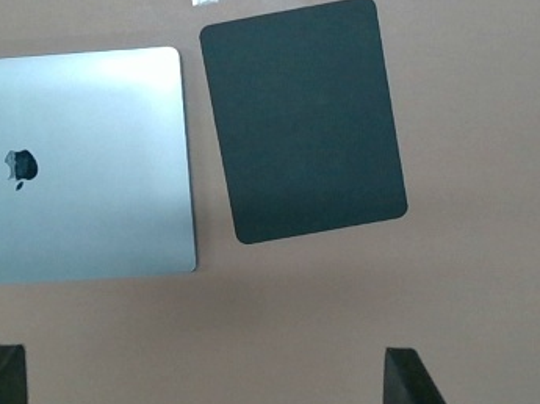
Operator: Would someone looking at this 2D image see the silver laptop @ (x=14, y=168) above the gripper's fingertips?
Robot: yes
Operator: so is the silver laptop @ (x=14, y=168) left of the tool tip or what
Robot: yes
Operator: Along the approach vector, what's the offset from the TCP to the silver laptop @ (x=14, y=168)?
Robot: roughly 39.6 centimetres
